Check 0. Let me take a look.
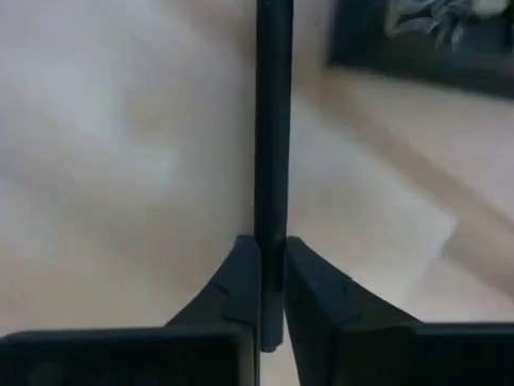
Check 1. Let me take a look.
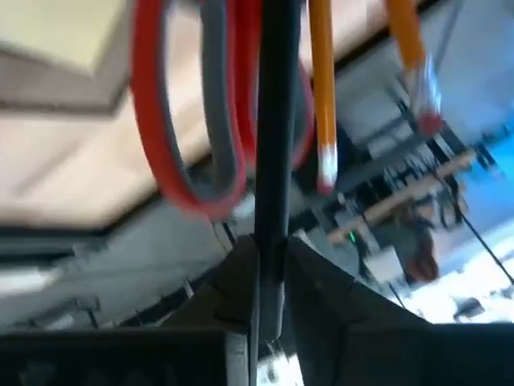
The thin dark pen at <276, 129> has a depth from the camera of 10.0 centimeters.
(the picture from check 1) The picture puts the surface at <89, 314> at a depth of 412.7 centimeters.
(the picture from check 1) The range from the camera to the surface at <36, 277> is 48.8 centimeters.
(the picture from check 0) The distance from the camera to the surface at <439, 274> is 12.9 centimeters.
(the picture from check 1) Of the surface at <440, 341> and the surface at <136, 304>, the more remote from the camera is the surface at <136, 304>.
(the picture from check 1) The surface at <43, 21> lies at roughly 16.8 centimeters from the camera.
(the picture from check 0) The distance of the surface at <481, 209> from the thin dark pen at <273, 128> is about 8.4 centimeters.
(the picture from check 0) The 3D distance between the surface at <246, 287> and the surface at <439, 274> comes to 9.0 centimeters.
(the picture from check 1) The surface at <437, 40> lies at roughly 269.0 centimeters from the camera.
